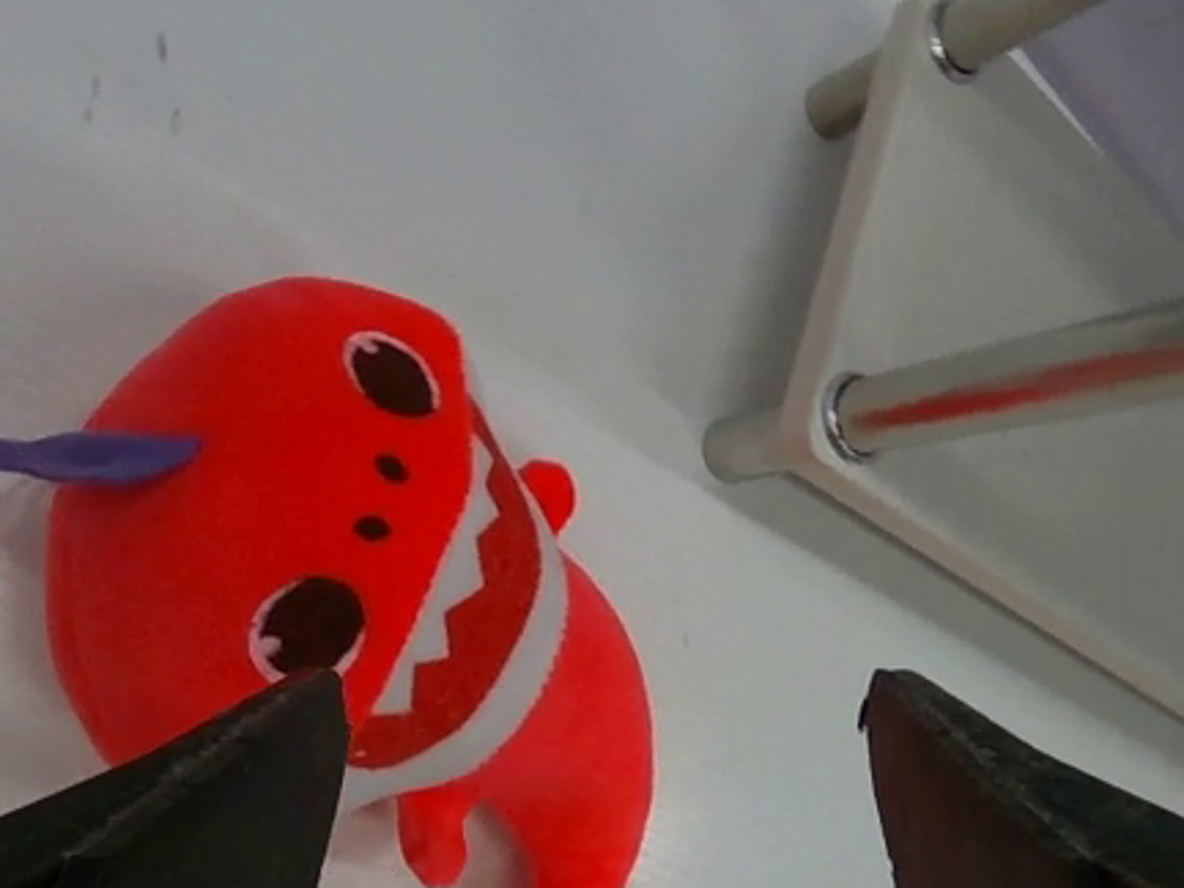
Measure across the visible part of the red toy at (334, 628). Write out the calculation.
Real size ≈ 15.7 cm
Opposite edges: (212, 305), (432, 887)
Apparent size = √((432 − 212)² + (887 − 305)²) = 622 px
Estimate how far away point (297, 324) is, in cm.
22.8
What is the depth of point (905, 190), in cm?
37.2
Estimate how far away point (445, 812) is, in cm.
28.5
